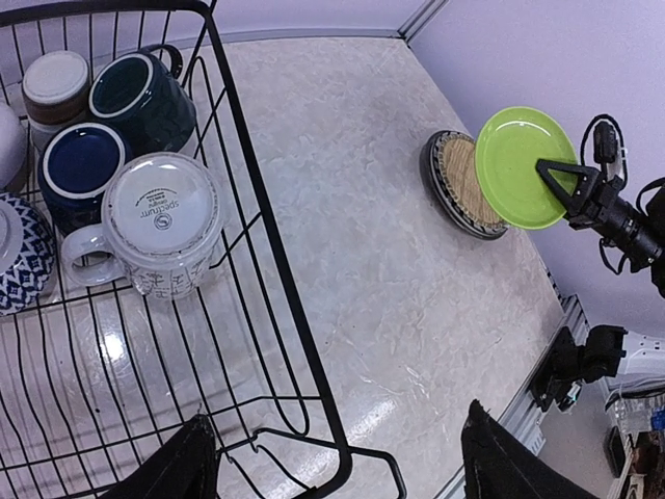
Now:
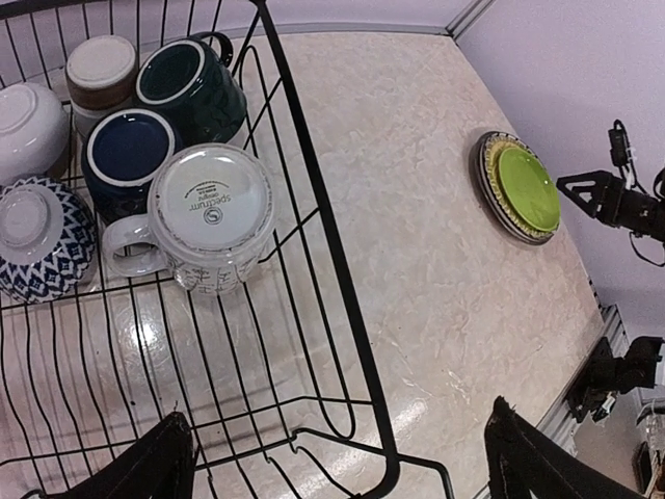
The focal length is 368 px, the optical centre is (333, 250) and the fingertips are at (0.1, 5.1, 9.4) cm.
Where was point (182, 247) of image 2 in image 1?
[135, 253]
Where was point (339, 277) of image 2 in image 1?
[283, 279]
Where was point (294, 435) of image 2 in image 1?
[255, 435]
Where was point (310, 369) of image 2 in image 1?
[264, 370]
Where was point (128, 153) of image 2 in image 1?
[81, 166]
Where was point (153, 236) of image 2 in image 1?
[108, 244]
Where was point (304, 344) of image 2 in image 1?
[258, 347]
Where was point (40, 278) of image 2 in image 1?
[2, 291]
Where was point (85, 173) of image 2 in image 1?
[42, 187]
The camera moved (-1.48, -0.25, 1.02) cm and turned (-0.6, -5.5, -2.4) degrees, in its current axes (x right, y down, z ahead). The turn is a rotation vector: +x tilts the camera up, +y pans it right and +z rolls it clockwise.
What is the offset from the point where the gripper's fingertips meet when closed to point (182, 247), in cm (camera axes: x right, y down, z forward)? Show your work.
In image 1: (135, 253)
Lens distortion: too large to triangulate
Depth: about 20.5 cm
Right of the camera: about -8.9 cm
Down from the camera: about -0.1 cm
From the fingertips = (right, down, depth) - fingertips = (-8.9, -0.1, 20.5) - (0.1, 5.1, 9.4) = (-9.0, -5.2, 11.1) cm
Between the fingers? no
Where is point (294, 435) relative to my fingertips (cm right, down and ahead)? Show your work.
In image 1: (255, 435)
Lens distortion: too large to triangulate
Depth: about 32.5 cm
Right of the camera: about -3.8 cm
Down from the camera: about 17.9 cm
From the fingertips = (right, down, depth) - fingertips = (-3.8, 17.9, 32.5) - (0.1, 5.1, 9.4) = (-3.9, 12.8, 23.1) cm
Between the fingers? no
